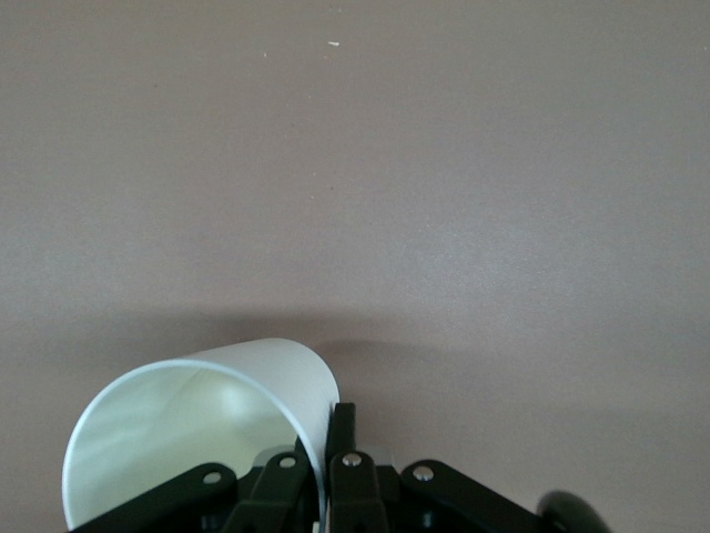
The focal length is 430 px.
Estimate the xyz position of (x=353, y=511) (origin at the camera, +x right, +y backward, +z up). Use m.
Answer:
(-0.001, -0.089, -0.051)

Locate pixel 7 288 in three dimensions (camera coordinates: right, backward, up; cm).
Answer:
(-19.5, -23.7, -1.1)

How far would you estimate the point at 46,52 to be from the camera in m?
0.245

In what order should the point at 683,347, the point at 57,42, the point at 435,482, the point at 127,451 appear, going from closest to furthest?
the point at 435,482 < the point at 127,451 < the point at 683,347 < the point at 57,42

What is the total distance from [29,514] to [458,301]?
0.255 metres

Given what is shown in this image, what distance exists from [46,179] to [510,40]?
0.271m

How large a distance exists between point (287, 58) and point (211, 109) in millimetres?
51

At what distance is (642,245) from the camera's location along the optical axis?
0.732 ft

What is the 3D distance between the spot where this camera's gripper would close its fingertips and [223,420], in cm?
6.3

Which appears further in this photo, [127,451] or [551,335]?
[551,335]

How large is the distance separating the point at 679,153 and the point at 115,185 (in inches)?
12.06

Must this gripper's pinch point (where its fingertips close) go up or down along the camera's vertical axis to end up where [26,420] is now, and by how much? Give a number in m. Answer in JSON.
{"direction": "down", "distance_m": 0.023}

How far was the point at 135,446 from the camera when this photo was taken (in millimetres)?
153

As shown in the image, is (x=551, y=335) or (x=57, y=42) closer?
(x=551, y=335)

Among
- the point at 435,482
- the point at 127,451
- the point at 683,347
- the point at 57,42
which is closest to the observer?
the point at 435,482

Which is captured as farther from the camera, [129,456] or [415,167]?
[415,167]

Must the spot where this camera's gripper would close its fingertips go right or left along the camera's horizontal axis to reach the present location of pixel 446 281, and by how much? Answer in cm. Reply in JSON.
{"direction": "right", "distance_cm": 5.8}

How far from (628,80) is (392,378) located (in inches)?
8.03

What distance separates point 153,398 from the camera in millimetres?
160

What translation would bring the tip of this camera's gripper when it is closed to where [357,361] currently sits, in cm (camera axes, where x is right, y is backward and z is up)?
(1.1, -6.2, 1.1)

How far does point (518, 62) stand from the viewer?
233 mm

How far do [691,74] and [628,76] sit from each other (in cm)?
3.3

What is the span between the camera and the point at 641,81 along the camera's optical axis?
9.02 inches

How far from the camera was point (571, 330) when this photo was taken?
0.728 feet

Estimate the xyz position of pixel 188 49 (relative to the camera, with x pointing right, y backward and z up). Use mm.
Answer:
(-96, -242, 124)

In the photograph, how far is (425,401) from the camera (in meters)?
0.223

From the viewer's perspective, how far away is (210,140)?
0.779ft
